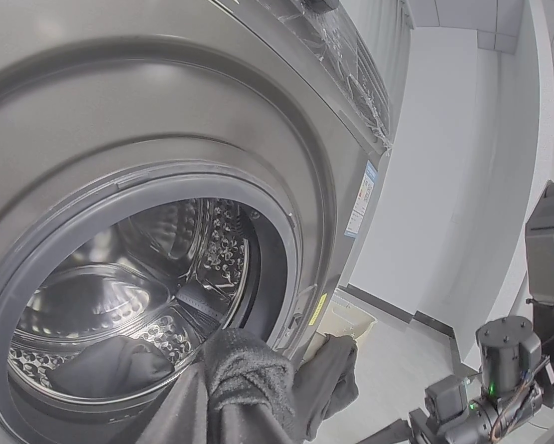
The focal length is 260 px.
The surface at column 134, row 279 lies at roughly 46.1 cm from the camera.
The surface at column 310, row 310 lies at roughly 38.1 cm from the camera.
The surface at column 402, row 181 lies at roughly 237.9 cm from the camera.
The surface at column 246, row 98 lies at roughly 17.3 cm from the camera.
